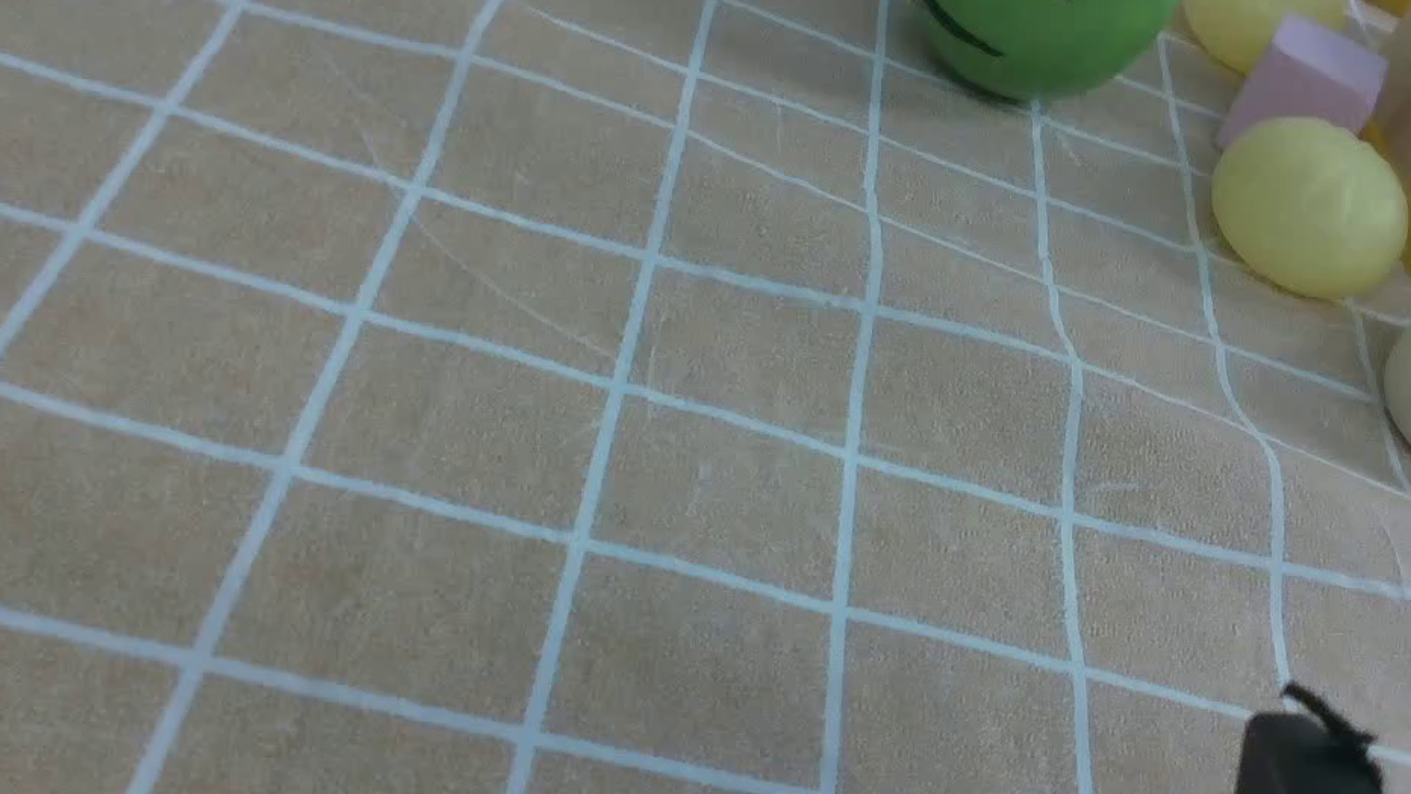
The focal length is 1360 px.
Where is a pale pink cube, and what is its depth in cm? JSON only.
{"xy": [1317, 73], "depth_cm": 39.6}
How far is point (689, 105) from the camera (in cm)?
32.8
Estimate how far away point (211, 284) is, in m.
0.24
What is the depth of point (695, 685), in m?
0.23
